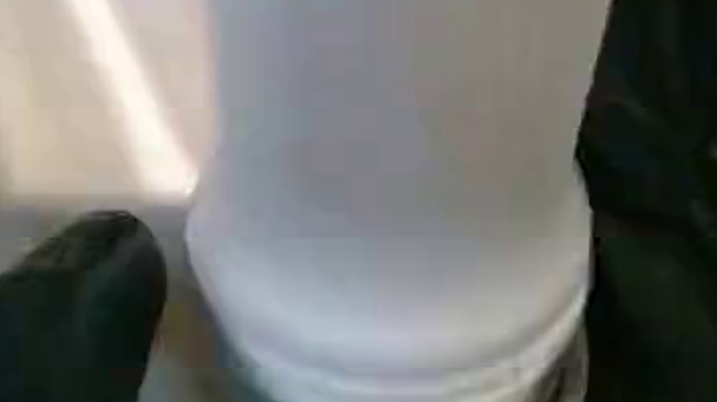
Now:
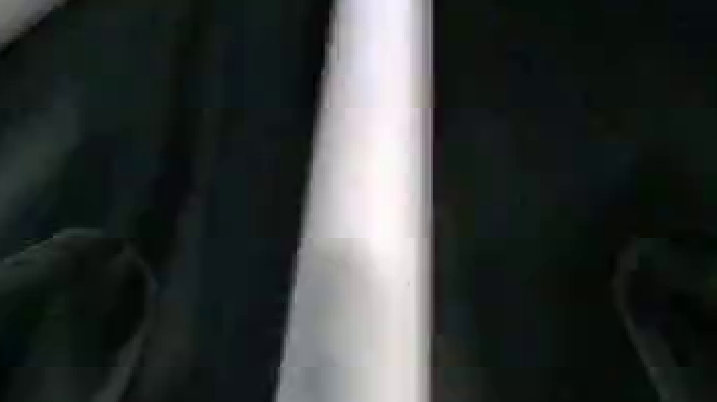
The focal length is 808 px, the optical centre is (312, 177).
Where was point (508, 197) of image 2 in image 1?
out of view
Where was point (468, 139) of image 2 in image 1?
out of view
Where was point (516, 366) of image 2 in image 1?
out of view
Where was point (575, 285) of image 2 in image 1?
out of view
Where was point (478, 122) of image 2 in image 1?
out of view
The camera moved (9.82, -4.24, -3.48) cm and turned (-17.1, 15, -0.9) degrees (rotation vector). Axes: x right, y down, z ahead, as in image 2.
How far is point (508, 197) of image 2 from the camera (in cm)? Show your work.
Same point in image 1: out of view, so can't triangulate
Depth ≈ 22.9 cm
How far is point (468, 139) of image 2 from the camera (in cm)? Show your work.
Same point in image 1: out of view, so can't triangulate
Depth ≈ 23.8 cm
